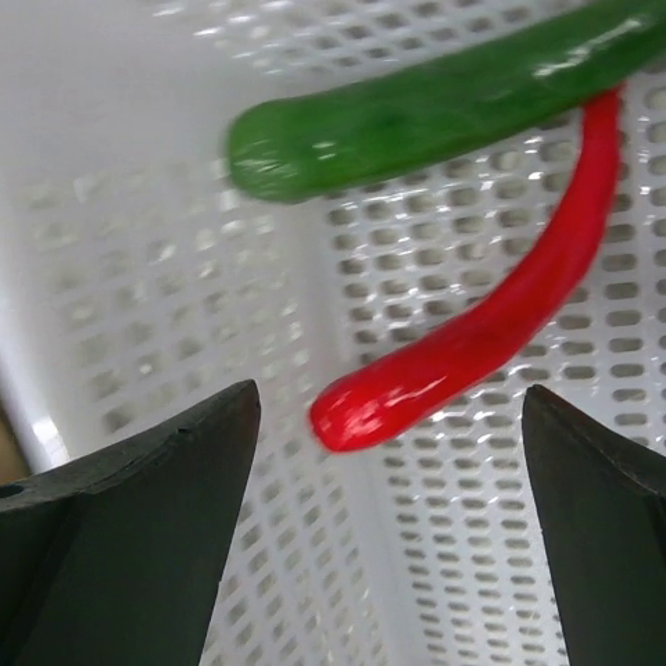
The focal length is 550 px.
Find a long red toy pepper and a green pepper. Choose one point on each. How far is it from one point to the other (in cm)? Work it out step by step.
Long red toy pepper: at (378, 401), depth ≈ 18.6 cm
Green pepper: at (372, 131), depth ≈ 15.6 cm
Gap across the image ≈ 8.1 cm
Depth gap = 18.6 − 15.6 = 3.0 cm
Total distance = √(gap across the image² + depth gap²) = √(8.1² + 3.0²) = 8.6 cm
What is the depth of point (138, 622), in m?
0.086
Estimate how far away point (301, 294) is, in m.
0.207
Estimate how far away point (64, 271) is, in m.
0.139
